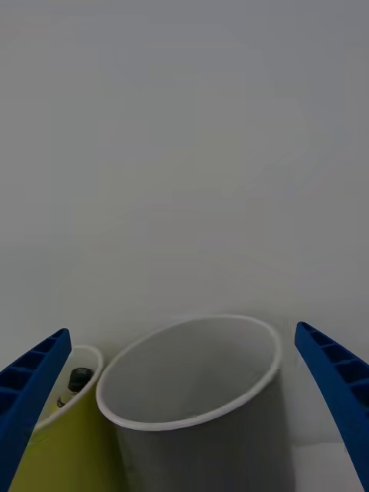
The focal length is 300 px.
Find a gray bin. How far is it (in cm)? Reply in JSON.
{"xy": [172, 424], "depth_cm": 24.4}
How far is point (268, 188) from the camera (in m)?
0.364
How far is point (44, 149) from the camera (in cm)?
39.5
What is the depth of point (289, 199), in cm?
36.4
